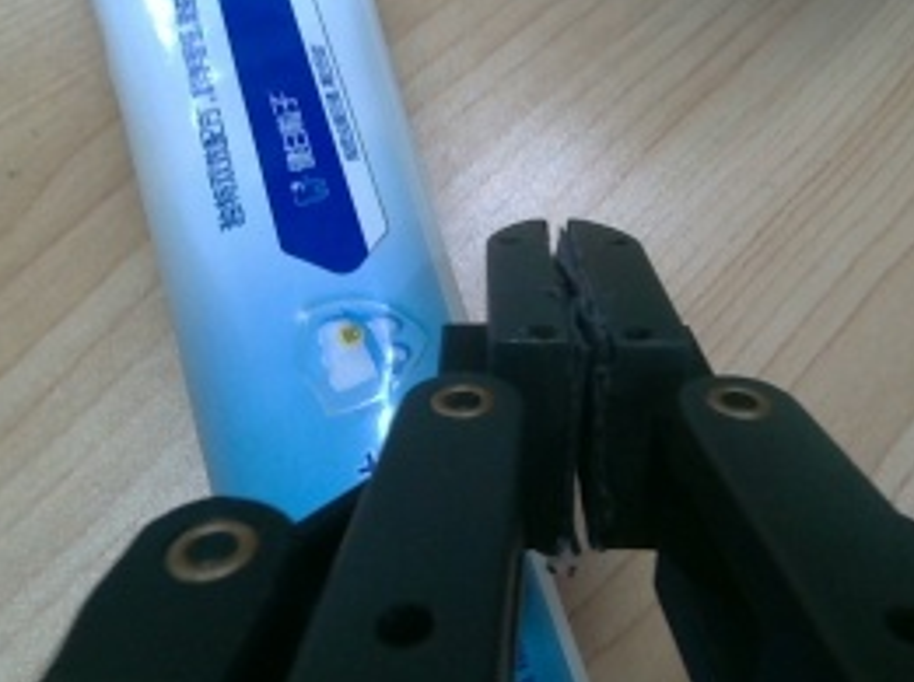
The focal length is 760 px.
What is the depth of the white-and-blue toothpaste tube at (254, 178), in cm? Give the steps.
True size ≈ 4.0 cm
Edges: (143, 207), (408, 138)
Size in pixels = √((408 - 143)² + (207 - 138)²) = 274 px
Depth = focal length · true size / size in pixels = 760 · 4.0 / 274 = 11.1 cm
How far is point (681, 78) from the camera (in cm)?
15.5
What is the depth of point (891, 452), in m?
0.13
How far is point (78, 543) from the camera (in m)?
0.11
